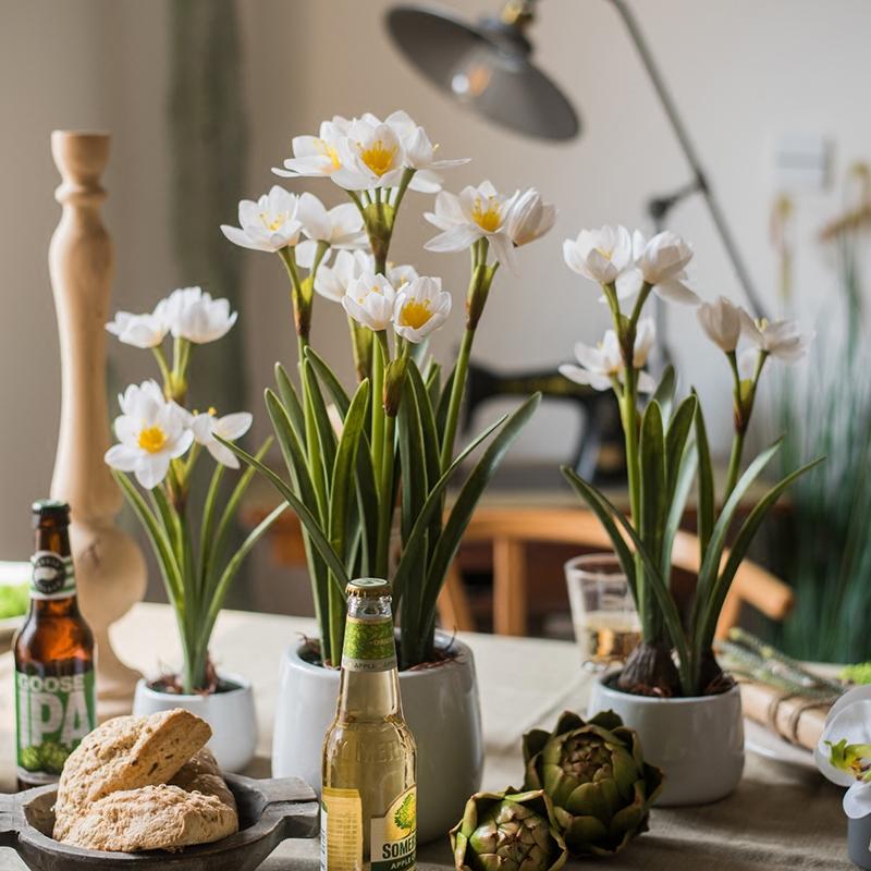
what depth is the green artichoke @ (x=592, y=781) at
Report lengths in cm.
The camera is 144.5 cm from the green artichoke @ (x=592, y=781).
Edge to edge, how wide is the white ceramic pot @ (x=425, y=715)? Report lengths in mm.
Best guess: 157 mm.
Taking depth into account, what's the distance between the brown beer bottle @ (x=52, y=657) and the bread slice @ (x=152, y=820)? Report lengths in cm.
I'd say 26.5 cm.
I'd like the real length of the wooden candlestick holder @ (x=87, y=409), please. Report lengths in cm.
Somewhere around 51.7 cm.
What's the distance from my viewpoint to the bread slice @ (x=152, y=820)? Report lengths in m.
I'd say 1.315 m.
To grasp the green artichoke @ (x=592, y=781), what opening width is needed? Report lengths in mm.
Best guess: 102 mm.
